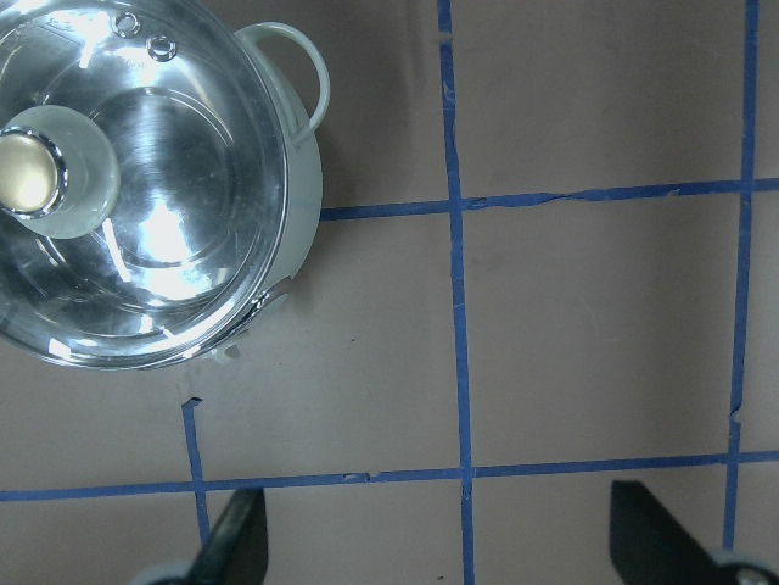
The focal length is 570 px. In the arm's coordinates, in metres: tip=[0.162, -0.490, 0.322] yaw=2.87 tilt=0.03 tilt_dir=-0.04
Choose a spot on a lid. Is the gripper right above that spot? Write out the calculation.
Lid: pixel (201, 256)
Going straight down, the gripper lands at: (417, 315)
Error right in the image ≈ -0.153 m
Error up in the image ≈ 0.057 m
Image right, in the arm's axes = (cos(yaw), sin(yaw)) = (cos(2.87), sin(2.87)) = (-0.963, 0.268)
Image up, in the arm's axes = (-sin(yaw), cos(yaw)) = (-0.268, -0.963)
Move = error right * image right + error up * image up = -0.153 * (-0.963, 0.268) + 0.057 * (-0.268, -0.963) = (0.132, -0.096) m
Goal = tip + move = (0.162, -0.490) + (0.132, -0.096) = (0.294, -0.586) m
Distance to move = sqrt(0.132^2 + (-0.096)^2) = 0.163 m
Lined up (within 0.02 m)? 0.163 >= 0.02, so no
